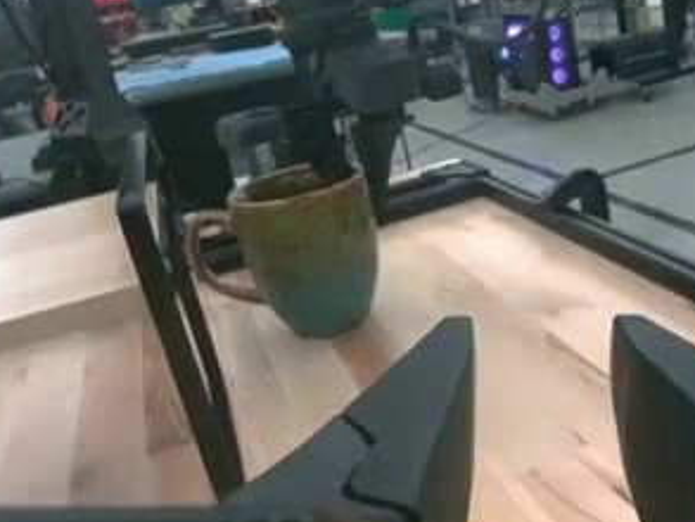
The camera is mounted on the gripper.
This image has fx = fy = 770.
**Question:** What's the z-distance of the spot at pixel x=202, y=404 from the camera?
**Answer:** 33.9 centimeters from the camera.

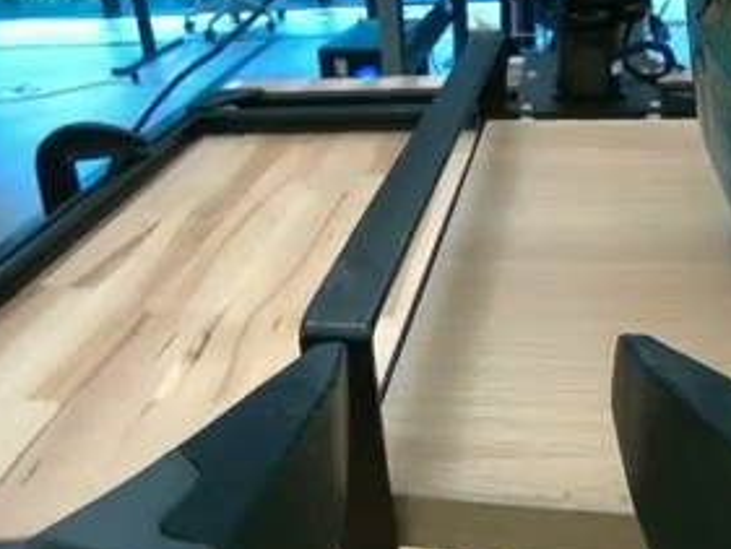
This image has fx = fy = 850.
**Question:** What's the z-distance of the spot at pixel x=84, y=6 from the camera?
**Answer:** 482.1 centimeters from the camera.

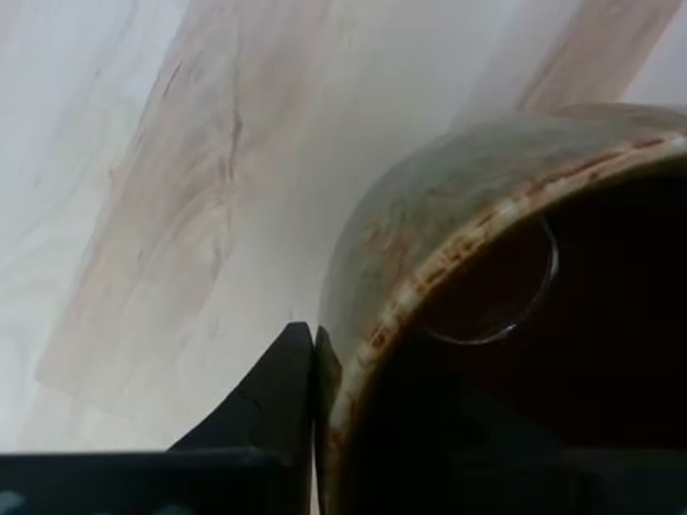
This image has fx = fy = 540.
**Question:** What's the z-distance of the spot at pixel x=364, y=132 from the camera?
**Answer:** 17.7 centimeters from the camera.

